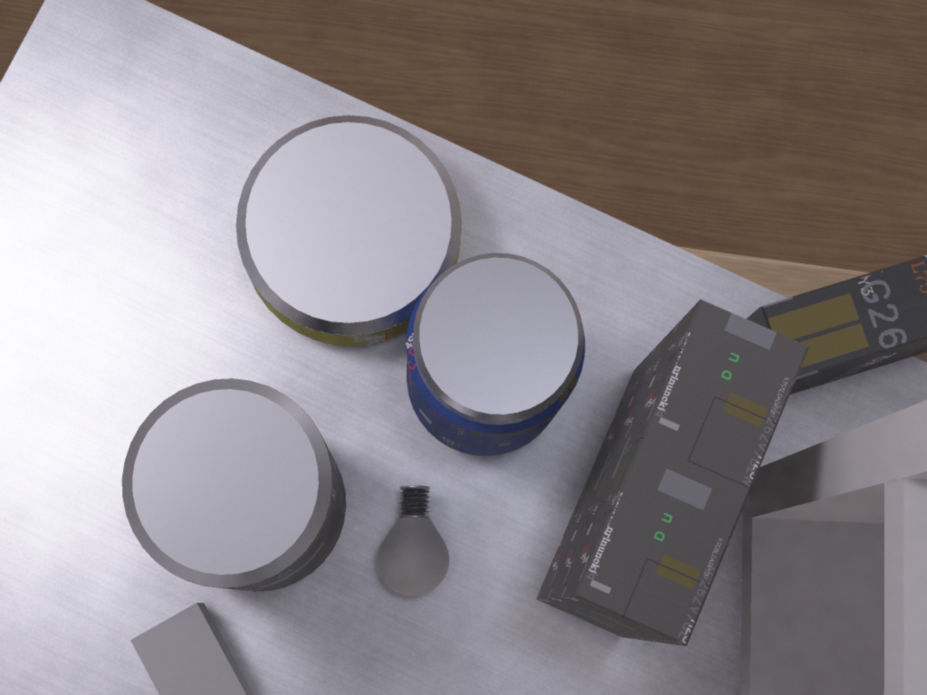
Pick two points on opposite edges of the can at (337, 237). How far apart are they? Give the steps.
Physical size: about 8.6 cm
Opposite edges: (278, 318), (413, 135)
Size in the image = sqrt((413 - 278)^2 + (318 - 135)^2) = 227 px
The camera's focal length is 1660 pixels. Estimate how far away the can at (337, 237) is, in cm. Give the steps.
Depth = focal length * physical size / size in the image = 1660 * 8.6 / 227 = 62.9 cm
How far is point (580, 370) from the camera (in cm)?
56.2
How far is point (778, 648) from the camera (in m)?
0.619
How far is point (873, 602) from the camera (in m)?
0.623
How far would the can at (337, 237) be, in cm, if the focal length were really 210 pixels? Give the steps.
Depth = focal length * physical size / size in the image = 210 * 8.6 / 227 = 8.0 cm
